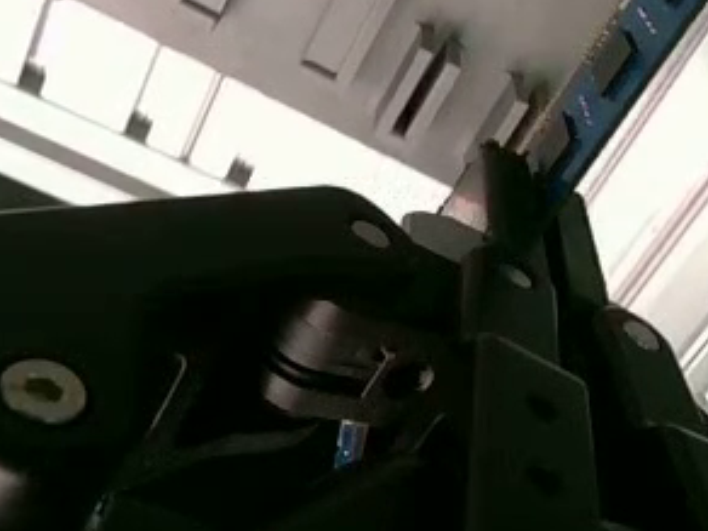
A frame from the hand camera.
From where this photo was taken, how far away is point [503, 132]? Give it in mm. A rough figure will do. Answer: roughly 320 mm
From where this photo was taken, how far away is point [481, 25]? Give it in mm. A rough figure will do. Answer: roughly 324 mm
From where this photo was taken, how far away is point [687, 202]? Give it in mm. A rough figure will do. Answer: roughly 357 mm
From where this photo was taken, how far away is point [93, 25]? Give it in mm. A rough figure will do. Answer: roughly 343 mm
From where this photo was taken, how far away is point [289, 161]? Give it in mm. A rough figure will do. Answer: roughly 363 mm
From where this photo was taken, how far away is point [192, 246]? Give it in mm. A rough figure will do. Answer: roughly 101 mm
